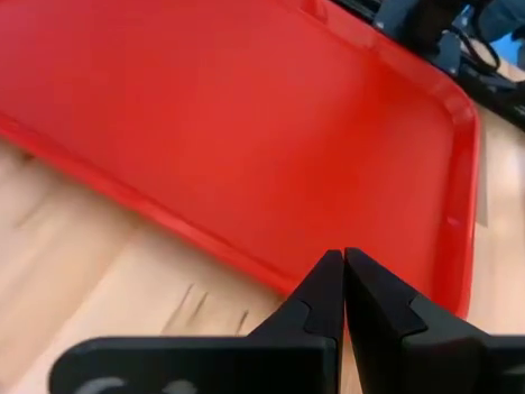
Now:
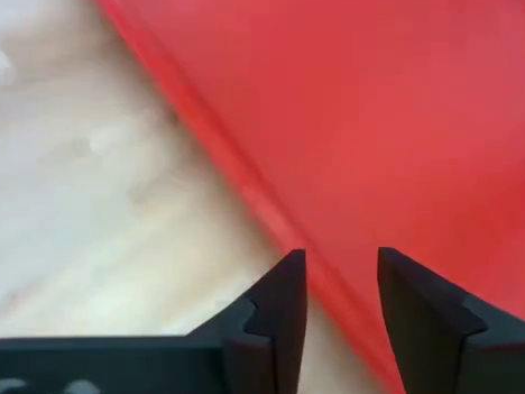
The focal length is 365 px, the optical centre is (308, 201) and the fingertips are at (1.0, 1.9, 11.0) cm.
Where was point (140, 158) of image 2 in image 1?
[12, 197]
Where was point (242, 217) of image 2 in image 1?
[116, 214]
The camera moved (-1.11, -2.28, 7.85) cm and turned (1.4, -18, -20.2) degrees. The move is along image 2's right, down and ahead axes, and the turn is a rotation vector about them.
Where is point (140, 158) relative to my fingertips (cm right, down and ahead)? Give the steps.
Match in image 1: (12, 197)
Lens distortion: too large to triangulate
Depth ≈ 16.5 cm
Right of the camera = (x - centre x) × depth / focal length = (140 - 308) × 16.5 / 365 = -7.6 cm
Down from the camera = (y - centre y) × depth / focal length = (158 - 201) × 16.5 / 365 = -1.9 cm
From the fingertips = (right, down, depth) - fingertips = (-7.6, -1.9, 16.5) - (1.0, 1.9, 11.0) = (-8.6, -3.8, 5.5) cm
Between the fingers? no
